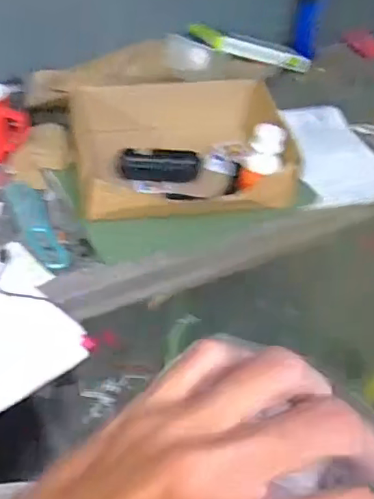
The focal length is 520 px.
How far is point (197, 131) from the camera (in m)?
0.660
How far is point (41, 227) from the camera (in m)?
0.644
